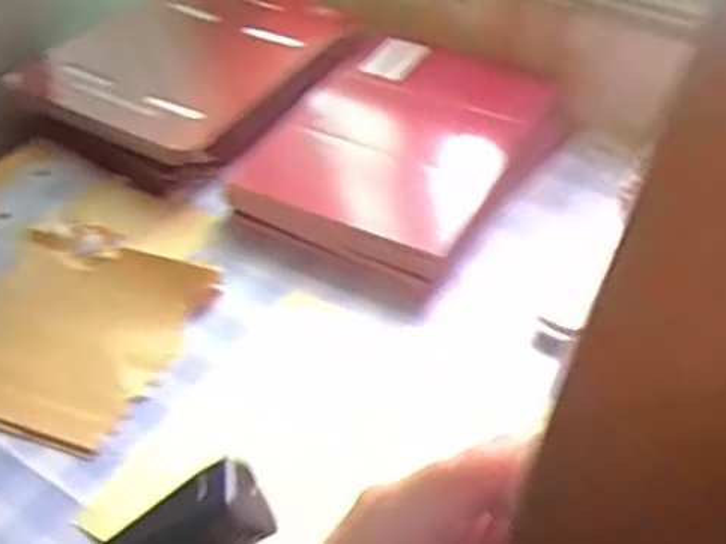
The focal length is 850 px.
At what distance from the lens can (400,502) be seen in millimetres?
264

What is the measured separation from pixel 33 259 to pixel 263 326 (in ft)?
0.566

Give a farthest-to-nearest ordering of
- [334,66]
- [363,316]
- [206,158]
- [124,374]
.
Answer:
[334,66]
[206,158]
[363,316]
[124,374]

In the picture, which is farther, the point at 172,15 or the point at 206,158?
the point at 172,15

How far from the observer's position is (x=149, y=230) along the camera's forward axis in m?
0.624

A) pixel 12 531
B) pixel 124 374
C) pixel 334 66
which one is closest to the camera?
pixel 12 531

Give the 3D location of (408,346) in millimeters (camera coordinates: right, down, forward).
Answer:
(31, 51, 578)

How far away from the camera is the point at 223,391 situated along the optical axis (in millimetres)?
538

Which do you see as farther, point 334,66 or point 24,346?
point 334,66

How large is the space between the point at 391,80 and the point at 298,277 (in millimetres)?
231

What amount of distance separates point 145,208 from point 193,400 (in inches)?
7.29

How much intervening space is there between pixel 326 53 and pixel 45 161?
249 mm

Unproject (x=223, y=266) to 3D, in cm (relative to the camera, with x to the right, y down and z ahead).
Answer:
(-9.9, -0.4, 59.5)

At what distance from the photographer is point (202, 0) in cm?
75.7

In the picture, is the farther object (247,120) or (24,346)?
(247,120)

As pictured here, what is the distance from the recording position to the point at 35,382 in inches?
20.35

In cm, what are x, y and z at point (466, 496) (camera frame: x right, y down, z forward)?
(3.1, 6.6, 25.3)

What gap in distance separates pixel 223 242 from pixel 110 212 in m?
0.096

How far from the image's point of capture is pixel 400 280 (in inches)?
22.97

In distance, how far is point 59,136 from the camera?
668 mm

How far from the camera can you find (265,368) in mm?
554

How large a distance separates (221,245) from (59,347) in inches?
5.29

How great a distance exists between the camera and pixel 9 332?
550 millimetres
